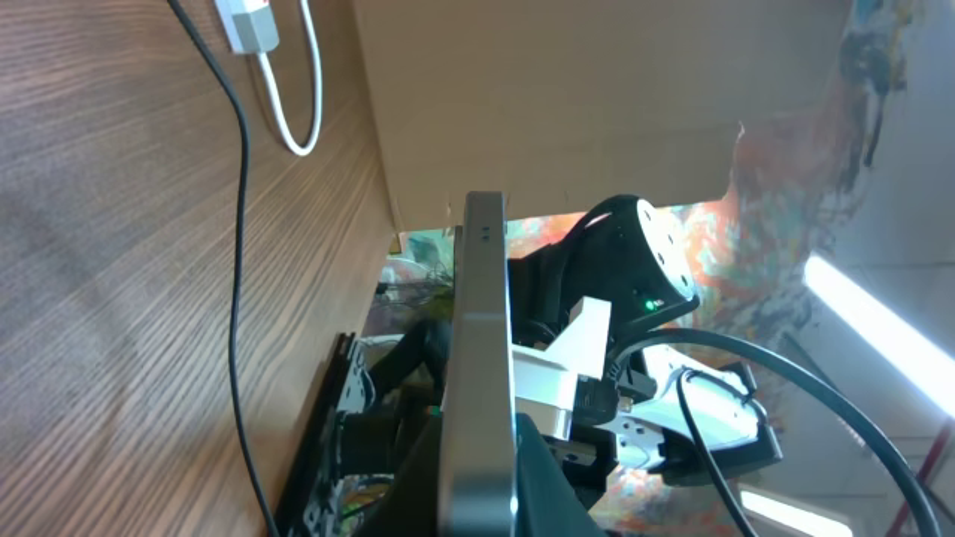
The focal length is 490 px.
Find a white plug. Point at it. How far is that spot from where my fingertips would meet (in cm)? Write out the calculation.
Where the fingertips would meet: at (473, 441), depth ≈ 9.5 cm
White plug: at (257, 39), depth ≈ 38.9 cm
Ahead = object depth - fingertip depth = 38.9 - 9.5 = 29.4 cm
Right of the fingertips ≈ -17.9 cm
Down from the fingertips ≈ -22.1 cm
Distance = √(ahead² + right² + down²) = √(29.4² + (-17.9)² + (-22.1)²) = 40.9 cm
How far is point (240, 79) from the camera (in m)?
0.403
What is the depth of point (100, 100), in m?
0.257
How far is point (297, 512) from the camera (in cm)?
41.2
